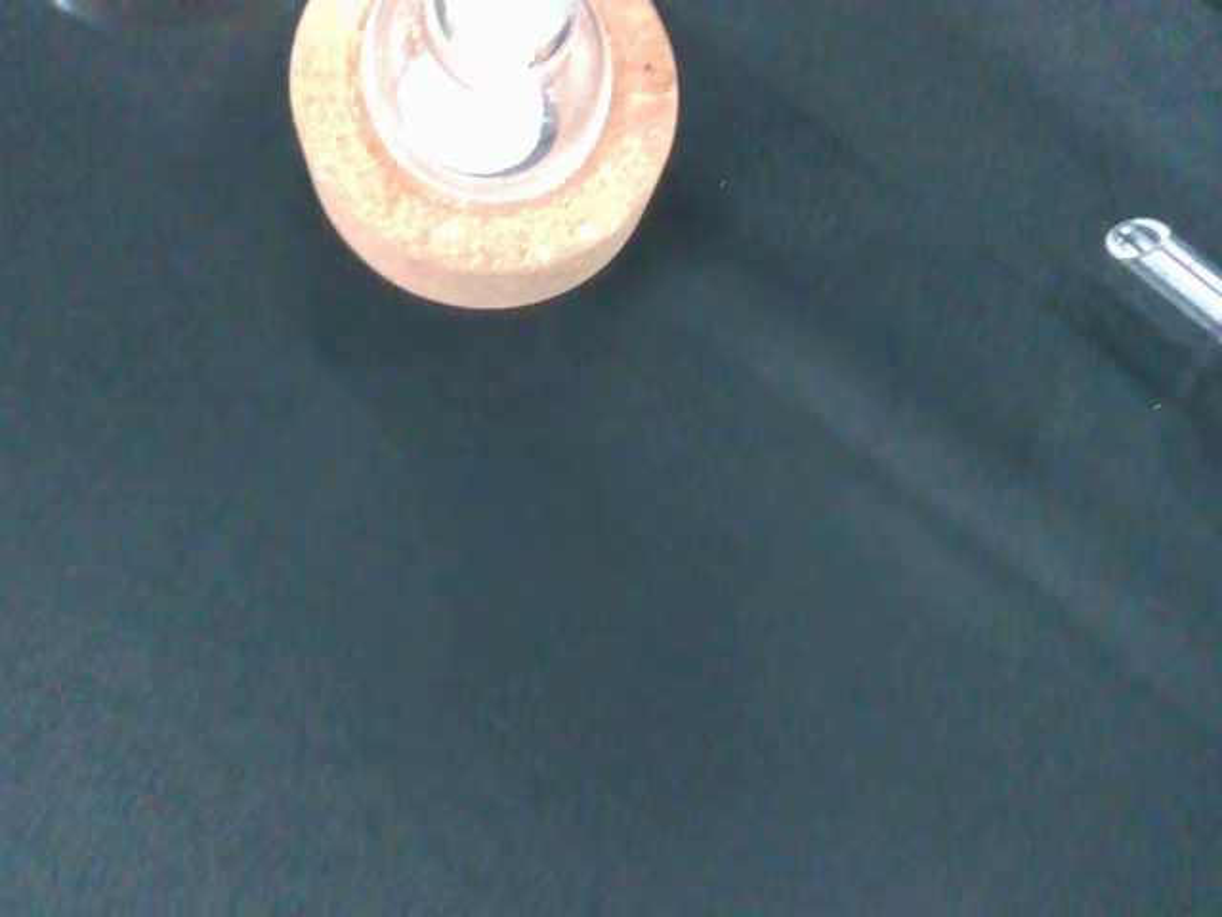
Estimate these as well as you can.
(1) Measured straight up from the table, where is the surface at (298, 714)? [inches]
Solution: 0.0 inches
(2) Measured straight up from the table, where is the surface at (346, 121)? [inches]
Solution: 1.1 inches
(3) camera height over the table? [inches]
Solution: 10.1 inches
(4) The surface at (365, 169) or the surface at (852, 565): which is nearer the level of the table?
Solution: The surface at (852, 565)
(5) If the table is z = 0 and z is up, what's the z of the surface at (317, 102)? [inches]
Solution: 1.1 inches
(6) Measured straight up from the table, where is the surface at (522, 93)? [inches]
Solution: 1.5 inches
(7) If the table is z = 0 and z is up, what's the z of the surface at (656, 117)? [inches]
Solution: 1.1 inches
